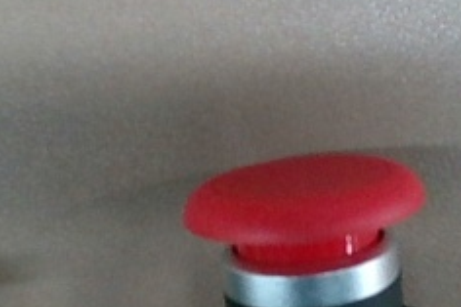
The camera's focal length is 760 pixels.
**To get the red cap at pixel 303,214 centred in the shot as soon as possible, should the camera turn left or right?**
right

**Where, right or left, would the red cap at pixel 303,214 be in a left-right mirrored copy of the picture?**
left

